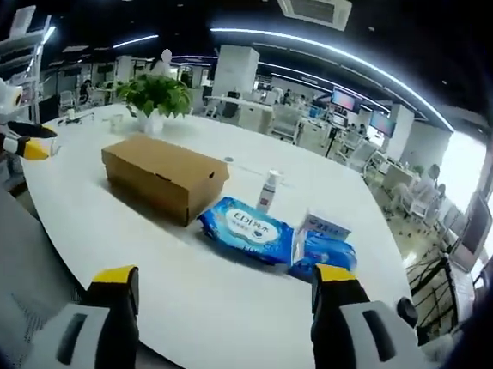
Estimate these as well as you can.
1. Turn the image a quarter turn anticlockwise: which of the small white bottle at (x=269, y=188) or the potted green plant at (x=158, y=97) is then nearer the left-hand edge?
the potted green plant
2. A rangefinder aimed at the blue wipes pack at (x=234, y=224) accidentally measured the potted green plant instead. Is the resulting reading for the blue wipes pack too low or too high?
too high
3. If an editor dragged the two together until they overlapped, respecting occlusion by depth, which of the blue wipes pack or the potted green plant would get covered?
the potted green plant
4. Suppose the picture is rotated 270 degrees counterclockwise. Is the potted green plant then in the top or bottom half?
top
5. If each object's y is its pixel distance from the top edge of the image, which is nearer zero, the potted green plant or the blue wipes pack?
the potted green plant
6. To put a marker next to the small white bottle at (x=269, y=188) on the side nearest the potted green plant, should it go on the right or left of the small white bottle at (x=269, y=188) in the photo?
left
